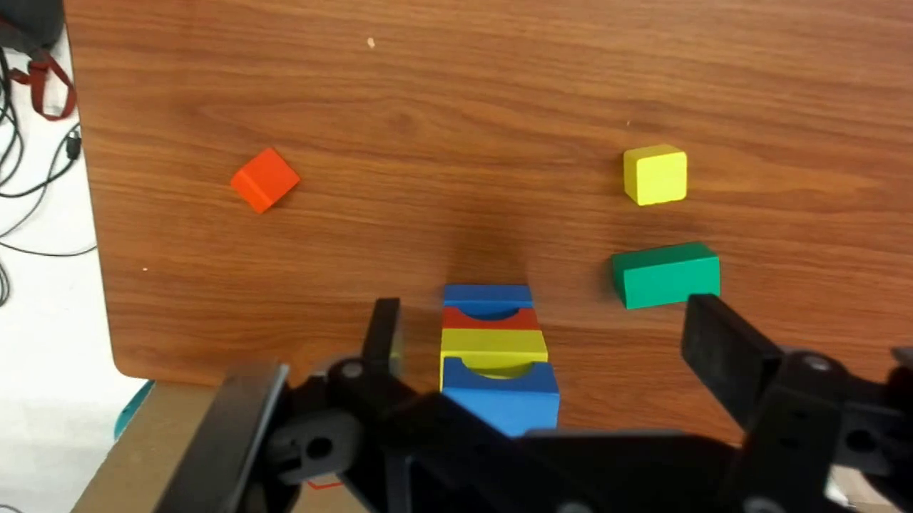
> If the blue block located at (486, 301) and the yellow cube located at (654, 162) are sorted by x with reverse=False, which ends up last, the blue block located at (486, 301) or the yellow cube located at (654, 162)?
the yellow cube
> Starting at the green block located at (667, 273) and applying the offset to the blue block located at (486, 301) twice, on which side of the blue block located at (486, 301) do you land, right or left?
left
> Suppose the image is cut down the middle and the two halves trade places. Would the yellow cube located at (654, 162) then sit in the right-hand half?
no
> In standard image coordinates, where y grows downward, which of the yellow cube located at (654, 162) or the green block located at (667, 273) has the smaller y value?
the yellow cube
